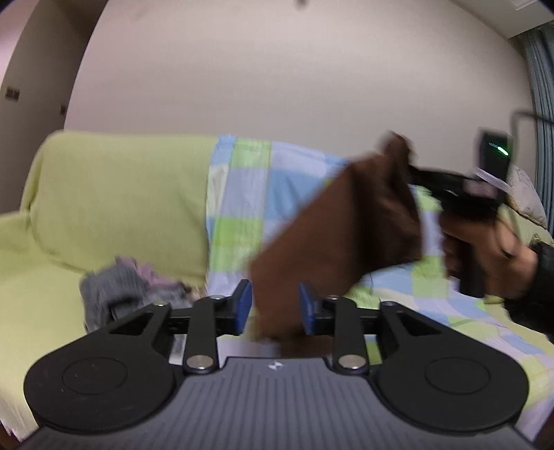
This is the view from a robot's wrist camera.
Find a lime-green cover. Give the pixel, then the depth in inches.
[114, 194], 26.1 inches
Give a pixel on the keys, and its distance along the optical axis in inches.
I'd need a view that shows the keys, and this one doesn't.
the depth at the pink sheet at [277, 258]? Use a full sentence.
The camera can't see the pink sheet from here.
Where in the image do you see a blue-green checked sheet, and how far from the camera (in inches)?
[249, 194], 27.2 inches
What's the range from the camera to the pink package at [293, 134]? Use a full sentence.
I don't see any pink package in this image.
